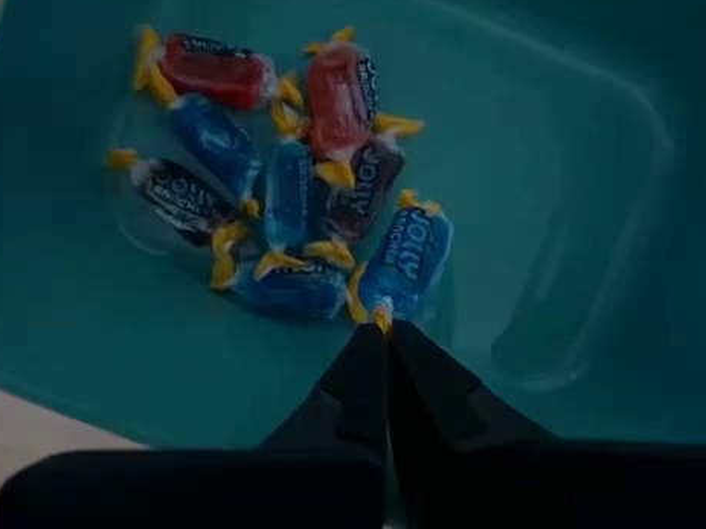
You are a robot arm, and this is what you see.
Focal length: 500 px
Should the operator aim the camera further left or right to push the red sweet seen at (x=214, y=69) out of the frame sooner?
right
Which side edge, right or left, would the red sweet leave the frame through if it took the shortest horizontal path out?
left
